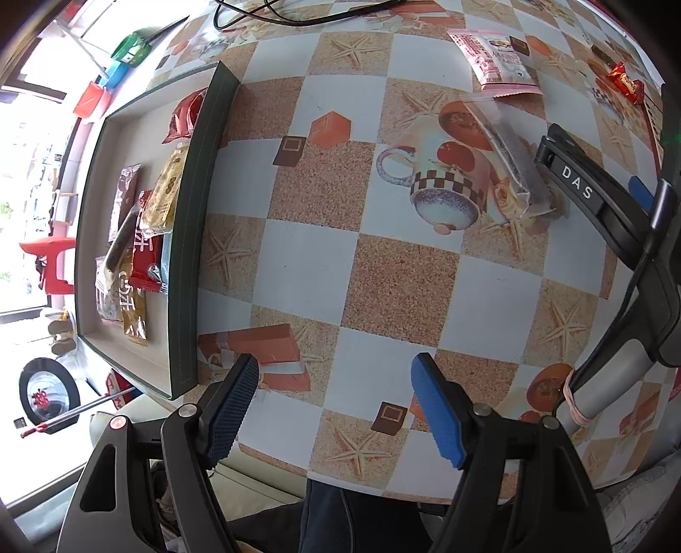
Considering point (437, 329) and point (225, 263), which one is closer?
point (437, 329)

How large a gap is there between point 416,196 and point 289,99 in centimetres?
13.6

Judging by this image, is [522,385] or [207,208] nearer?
[522,385]

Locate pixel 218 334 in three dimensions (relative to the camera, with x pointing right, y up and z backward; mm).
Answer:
(-100, -40, -207)

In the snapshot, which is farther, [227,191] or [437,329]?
[227,191]

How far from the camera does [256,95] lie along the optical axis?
182 mm

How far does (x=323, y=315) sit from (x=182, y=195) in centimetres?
14.2

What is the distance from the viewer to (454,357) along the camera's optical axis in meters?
0.166

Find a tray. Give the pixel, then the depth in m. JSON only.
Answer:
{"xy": [187, 239], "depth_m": 0.184}

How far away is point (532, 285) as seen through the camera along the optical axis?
0.485 feet

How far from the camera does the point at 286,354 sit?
19.4 centimetres

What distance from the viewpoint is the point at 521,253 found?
0.487 feet

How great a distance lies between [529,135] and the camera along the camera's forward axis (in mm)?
135

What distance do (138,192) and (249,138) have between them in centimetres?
15.1

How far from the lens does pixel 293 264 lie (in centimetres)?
18.7

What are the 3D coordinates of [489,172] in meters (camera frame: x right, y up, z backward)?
(0.111, 0.083, -0.148)

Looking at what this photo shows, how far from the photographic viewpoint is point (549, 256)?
5.60 inches

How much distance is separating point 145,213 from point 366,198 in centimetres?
18.1
